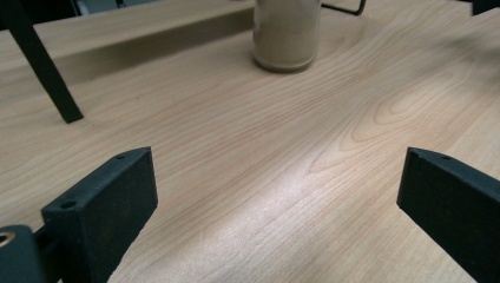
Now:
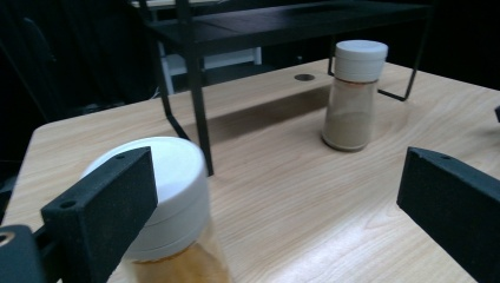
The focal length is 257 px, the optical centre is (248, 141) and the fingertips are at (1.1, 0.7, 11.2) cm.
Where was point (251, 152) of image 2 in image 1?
[150, 84]
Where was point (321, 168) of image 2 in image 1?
[249, 95]
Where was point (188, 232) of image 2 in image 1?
out of view
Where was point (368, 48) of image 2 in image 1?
out of view
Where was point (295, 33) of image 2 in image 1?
out of view
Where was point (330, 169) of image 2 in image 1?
[262, 96]
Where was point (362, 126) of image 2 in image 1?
[305, 34]
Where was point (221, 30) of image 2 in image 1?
out of view
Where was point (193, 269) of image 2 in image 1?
out of view
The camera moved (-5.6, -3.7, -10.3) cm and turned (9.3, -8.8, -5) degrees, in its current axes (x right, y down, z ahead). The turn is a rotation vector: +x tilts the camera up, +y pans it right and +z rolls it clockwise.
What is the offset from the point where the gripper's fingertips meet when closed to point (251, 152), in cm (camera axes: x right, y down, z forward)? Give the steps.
Same point in image 1: (150, 84)
Lens distortion: small
With the camera's turn undone = (150, 84) rotated by (-9.3, 8.8, 5) degrees = (198, 122)
Disparity in x = 198 - 251 = -53 px
Pixels from centre = 198 - 248 = -50 px
Depth = (focal length × move right - pixels from centre × move ahead) / disparity = (257 × (-5.6) - (-50) × (-10.3)) / (-53) = (-1439.2 - 515) / (-53) = -1954.2 / (-53) = 36.9 cm
Right of the camera = (x - centre x) × depth / focal length = (251 - 248) × 36.9 / 257 = 0.4 cm
Down from the camera = (y - centre y) × depth / focal length = (152 - 141) × 36.9 / 257 = 1.6 cm
Offset = (right, down, depth) - fingertips = (0.4, 1.6, 36.9) - (1.1, 0.7, 11.2) = (-0.7, 0.9, 25.7) cm
Between the fingers? no
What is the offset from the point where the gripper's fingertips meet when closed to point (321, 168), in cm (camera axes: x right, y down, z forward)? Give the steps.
Same point in image 1: (249, 95)
Lens distortion: small
With the camera's turn undone = (249, 95) rotated by (-9.3, 8.8, 5) degrees = (291, 139)
Disparity in x = 291 - 321 = -30 px
Pixels from centre = 291 - 248 = 43 px
Depth = (focal length × move right - pixels from centre × move ahead) / disparity = (257 × (-5.6) - 43 × (-10.3)) / (-30) = (-1439.2 - (-442.9)) / (-30) = -996.3 / (-30) = 33.2 cm
Right of the camera = (x - centre x) × depth / focal length = (321 - 248) × 33.2 / 257 = 9.4 cm
Down from the camera = (y - centre y) × depth / focal length = (168 - 141) × 33.2 / 257 = 3.5 cm
Offset = (right, down, depth) - fingertips = (9.4, 3.5, 33.2) - (1.1, 0.7, 11.2) = (8.3, 2.8, 22.0) cm
Between the fingers? no
